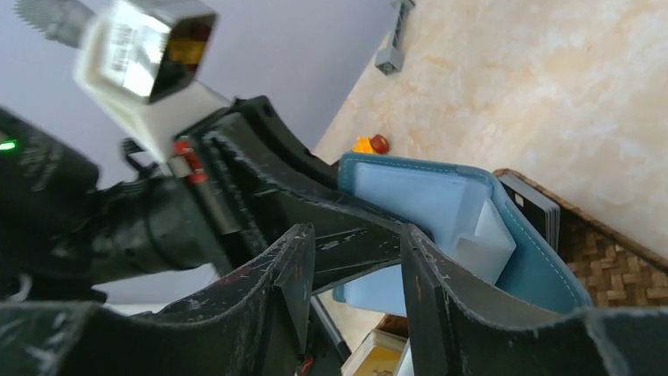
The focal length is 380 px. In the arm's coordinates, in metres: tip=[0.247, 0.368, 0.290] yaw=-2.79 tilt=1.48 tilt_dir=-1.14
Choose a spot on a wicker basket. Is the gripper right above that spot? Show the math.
Wicker basket: pixel (627, 277)
Going straight down, the gripper lands at: (571, 334)
Gap right in the picture ≈ 0.055 m
Gap up in the picture ≈ 0.036 m
Picture right, in the arm's axes = (cos(yaw), sin(yaw)) = (cos(-2.79), sin(-2.79)) = (-0.939, -0.344)
Picture up, in the arm's axes = (-sin(yaw), cos(yaw)) = (0.344, -0.939)
Move = gap right * picture right + gap up * picture up = 0.055 * (-0.939, -0.344) + 0.036 * (0.344, -0.939) = (-0.039, -0.053) m
Goal = tip + move = (0.247, 0.368) + (-0.039, -0.053) = (0.208, 0.315) m
Distance to move = sqrt((-0.039)^2 + (-0.053)^2) = 0.066 m
Lined up (within 0.02 m)? 0.066 >= 0.02, so no
